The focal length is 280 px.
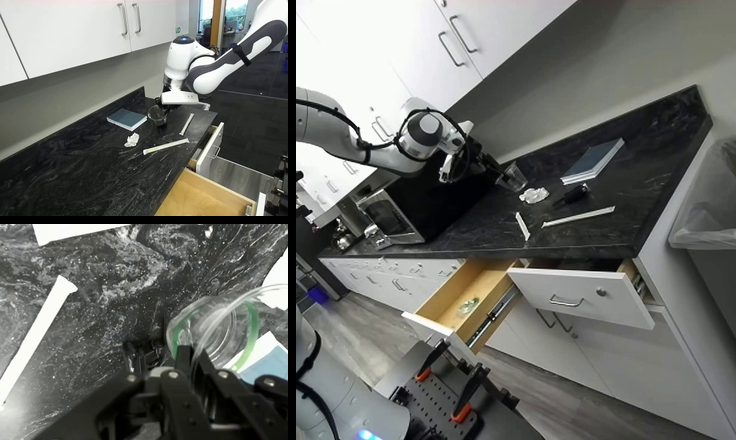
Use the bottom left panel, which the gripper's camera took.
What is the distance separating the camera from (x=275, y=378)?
125 mm

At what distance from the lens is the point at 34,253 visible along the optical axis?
0.280 m

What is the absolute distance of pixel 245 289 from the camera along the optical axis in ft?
1.166

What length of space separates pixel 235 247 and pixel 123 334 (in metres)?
0.171

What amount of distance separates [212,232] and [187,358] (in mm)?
199

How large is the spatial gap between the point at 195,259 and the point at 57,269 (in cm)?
15.2

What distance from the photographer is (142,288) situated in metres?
0.328

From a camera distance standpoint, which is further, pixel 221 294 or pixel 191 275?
pixel 221 294

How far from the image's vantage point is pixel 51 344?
0.357 meters

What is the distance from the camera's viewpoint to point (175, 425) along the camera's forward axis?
0.088m

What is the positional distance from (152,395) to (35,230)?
0.720 feet

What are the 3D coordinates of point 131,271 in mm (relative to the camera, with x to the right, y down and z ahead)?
(-14, -67, 312)

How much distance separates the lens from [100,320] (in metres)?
0.347

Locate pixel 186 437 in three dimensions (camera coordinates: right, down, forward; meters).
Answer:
(0.012, 0.030, 0.080)

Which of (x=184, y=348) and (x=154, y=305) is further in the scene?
(x=154, y=305)

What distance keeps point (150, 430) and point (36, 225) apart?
40.5 centimetres

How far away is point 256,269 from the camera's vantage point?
1.114 ft

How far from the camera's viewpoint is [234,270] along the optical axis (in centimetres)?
33.5

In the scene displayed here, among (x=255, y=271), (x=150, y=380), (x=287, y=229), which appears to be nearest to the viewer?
(x=150, y=380)

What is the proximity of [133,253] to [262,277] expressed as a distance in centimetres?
16.6

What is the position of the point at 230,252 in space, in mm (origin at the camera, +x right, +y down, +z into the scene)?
(97, -89, 318)

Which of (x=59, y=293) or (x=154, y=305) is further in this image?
(x=154, y=305)

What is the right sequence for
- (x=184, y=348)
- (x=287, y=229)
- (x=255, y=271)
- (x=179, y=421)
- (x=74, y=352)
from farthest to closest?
(x=74, y=352) → (x=255, y=271) → (x=287, y=229) → (x=184, y=348) → (x=179, y=421)
